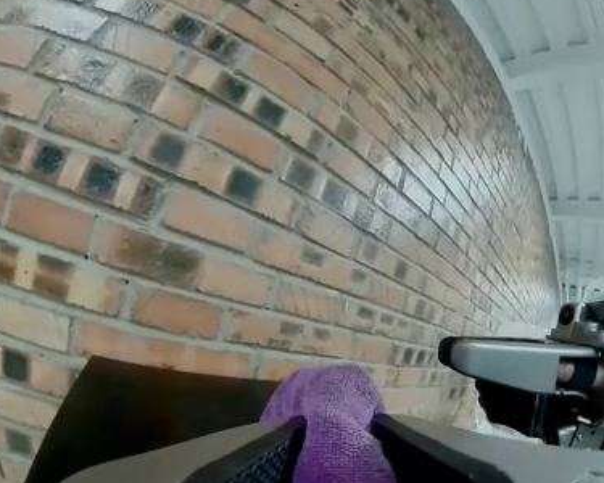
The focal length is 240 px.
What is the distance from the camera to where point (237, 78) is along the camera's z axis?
1.087 ft

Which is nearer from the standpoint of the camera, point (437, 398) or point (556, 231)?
point (437, 398)

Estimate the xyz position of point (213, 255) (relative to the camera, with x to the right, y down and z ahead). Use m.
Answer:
(-0.117, 0.016, 0.315)

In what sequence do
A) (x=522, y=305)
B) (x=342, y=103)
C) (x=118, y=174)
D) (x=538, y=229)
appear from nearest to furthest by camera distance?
(x=118, y=174), (x=342, y=103), (x=522, y=305), (x=538, y=229)

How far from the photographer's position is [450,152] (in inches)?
24.00

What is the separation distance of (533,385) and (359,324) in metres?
0.352

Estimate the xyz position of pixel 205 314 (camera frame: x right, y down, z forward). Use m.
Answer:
(-0.131, 0.094, 0.307)

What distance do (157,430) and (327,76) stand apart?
58.7 centimetres

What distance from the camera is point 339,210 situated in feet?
1.364

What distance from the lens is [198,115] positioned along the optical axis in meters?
0.307

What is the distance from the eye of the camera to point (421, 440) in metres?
0.054

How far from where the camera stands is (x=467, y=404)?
0.764m

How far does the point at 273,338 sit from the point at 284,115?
1.130 ft

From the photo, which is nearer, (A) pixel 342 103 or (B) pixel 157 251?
(B) pixel 157 251

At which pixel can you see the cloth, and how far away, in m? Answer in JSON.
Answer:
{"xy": [334, 477], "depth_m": 0.056}

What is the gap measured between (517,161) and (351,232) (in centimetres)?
127.8

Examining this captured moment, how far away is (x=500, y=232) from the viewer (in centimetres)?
83.2

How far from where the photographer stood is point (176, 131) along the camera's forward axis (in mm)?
294
